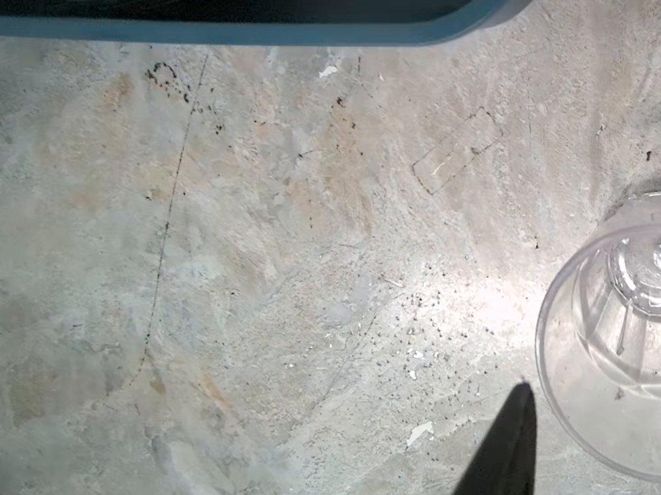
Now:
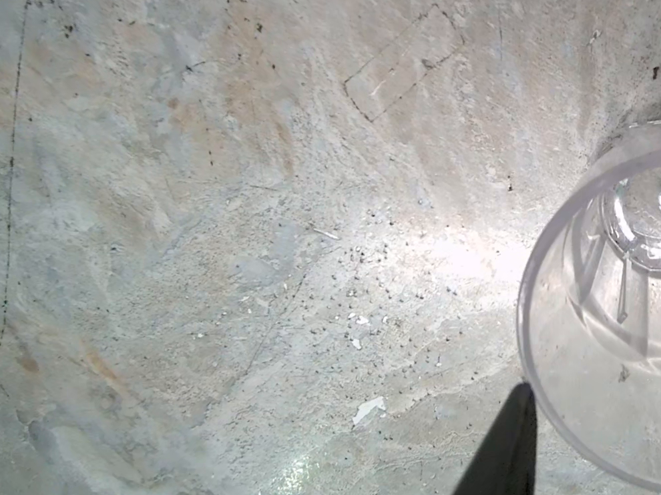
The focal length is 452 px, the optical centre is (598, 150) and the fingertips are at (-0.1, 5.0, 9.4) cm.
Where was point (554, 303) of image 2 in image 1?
[566, 338]
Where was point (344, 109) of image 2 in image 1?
[412, 185]
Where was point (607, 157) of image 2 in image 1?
[611, 221]
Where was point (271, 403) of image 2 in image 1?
[342, 425]
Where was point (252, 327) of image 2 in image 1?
[331, 359]
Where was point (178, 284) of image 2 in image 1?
[278, 322]
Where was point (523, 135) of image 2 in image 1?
[546, 205]
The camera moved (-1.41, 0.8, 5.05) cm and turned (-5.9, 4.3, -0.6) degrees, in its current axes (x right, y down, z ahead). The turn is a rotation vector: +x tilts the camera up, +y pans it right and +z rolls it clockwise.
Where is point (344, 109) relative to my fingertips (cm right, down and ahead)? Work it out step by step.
In image 1: (412, 185)
Lens distortion: small, but non-square pixels can throw off triangulation
Estimated depth ≈ 19.1 cm
Right of the camera = (x − centre x) × depth ÷ focal length = (344 − 598) × 19.1 ÷ 452 = -10.7 cm
Down from the camera = (y − centre y) × depth ÷ focal length = (109 − 150) × 19.1 ÷ 452 = -1.7 cm
Offset = (right, down, depth) − fingertips = (-10.7, -1.7, 19.1) − (-0.1, 5.0, 9.4) = (-10.6, -6.7, 9.7) cm
If I closed now, would that point be between the fingertips? no
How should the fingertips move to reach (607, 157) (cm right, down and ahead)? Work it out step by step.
In image 1: (611, 221)
Lens distortion: small
With the camera's turn undone = (611, 221) rotated by (5.9, -4.3, 0.6) degrees = (577, 174)
Disparity in x = 577 − 607 = -30 px
Pixels from centre = 577 − 598 = -21 px
Depth = (focal length × move right − pixels from centre × move ahead) ÷ disparity = (452 × (-1.41) − (-21) × 5.05) ÷ (-30) = (-637.32 − (-106.05)) ÷ (-30) = -531.27 ÷ (-30) = 17.7 cm
Right of the camera = (x − centre x) × depth ÷ focal length = (607 − 598) × 17.7 ÷ 452 = 0.4 cm
Down from the camera = (y − centre y) × depth ÷ focal length = (157 − 150) × 17.7 ÷ 452 = 0.3 cm
Offset = (right, down, depth) − fingertips = (0.4, 0.3, 17.7) − (-0.1, 5.0, 9.4) = (0.5, -4.7, 8.3) cm
If I closed now, would that point be between the fingertips? no
